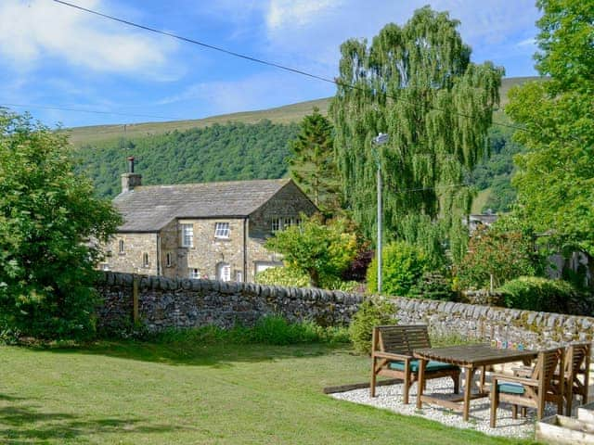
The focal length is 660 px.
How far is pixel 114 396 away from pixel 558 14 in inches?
749

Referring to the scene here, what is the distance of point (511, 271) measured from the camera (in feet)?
97.9

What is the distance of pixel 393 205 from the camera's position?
3189cm

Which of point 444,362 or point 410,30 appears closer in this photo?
point 444,362

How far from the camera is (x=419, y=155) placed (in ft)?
102

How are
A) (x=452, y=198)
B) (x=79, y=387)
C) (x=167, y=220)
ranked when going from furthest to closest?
(x=167, y=220) > (x=452, y=198) > (x=79, y=387)

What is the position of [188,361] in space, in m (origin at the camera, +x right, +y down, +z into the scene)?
(-2.58, 3.31, 15.73)

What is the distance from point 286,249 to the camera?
3042 centimetres

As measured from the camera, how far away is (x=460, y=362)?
10227 millimetres

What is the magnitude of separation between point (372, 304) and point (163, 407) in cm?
1239

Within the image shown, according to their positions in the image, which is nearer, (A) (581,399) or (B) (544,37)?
(A) (581,399)

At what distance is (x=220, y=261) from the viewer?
40.1m

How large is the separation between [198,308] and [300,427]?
11.1m

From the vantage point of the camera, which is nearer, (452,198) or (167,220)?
(452,198)

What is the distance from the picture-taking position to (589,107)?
20031 millimetres

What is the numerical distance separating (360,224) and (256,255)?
7.58m

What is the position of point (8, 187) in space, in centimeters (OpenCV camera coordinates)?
(-668, -81, 1528)

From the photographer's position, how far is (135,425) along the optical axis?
26.2 ft

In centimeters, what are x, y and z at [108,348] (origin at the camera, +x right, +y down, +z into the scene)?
(-462, 307, 1611)

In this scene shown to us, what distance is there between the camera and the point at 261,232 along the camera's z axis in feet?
128

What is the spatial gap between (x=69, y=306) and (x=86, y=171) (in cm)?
385

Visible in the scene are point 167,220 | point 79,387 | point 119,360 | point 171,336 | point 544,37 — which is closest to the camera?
point 79,387

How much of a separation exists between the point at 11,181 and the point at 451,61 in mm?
22583
